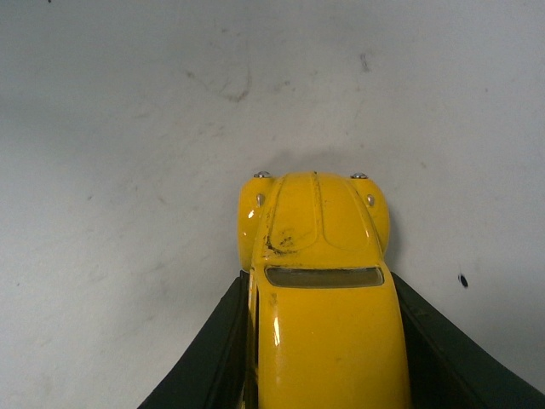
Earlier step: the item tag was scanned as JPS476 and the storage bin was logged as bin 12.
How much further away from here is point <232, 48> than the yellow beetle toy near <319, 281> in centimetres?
6.0 cm
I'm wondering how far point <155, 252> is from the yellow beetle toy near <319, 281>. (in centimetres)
6.2 cm
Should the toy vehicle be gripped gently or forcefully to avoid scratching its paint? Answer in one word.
Gently
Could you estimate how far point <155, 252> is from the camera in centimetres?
11.6 cm
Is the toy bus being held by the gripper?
It's a toy car, not a bus.
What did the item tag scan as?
It scanned as JPS476.
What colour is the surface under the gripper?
The surface is a pale grey.
